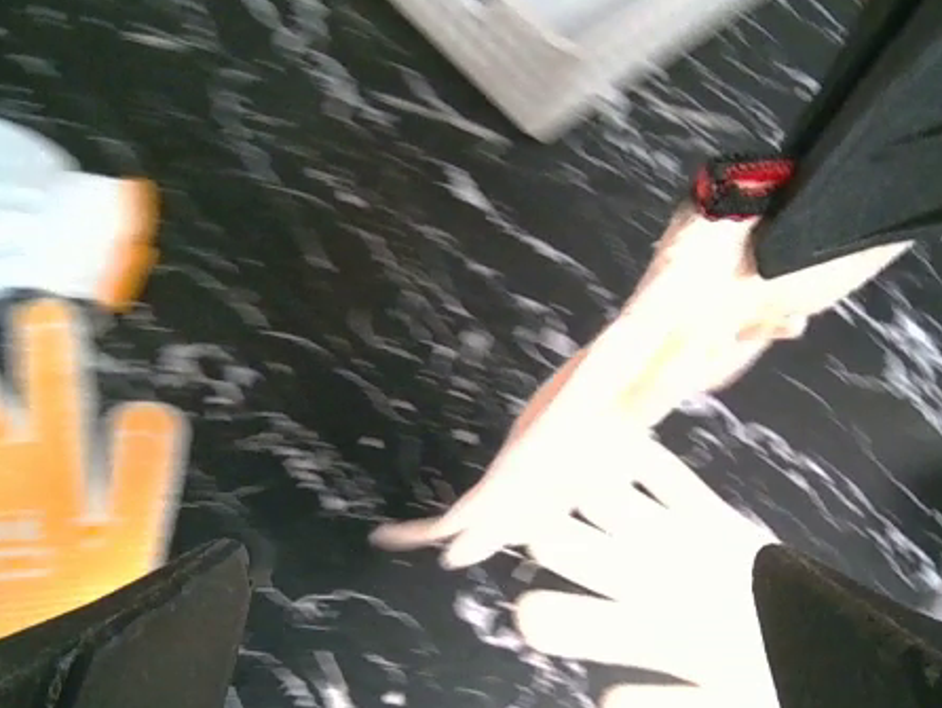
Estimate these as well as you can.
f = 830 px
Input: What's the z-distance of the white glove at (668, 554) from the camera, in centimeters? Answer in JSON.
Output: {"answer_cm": 43.4}
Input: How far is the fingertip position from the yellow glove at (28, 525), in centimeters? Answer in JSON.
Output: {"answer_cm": 28.5}
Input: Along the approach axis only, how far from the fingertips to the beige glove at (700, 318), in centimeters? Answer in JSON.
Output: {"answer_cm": 8.5}
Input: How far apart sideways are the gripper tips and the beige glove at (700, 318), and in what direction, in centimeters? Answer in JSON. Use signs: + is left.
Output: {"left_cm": -5.1}
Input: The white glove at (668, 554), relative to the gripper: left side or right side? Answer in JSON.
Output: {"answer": "right"}
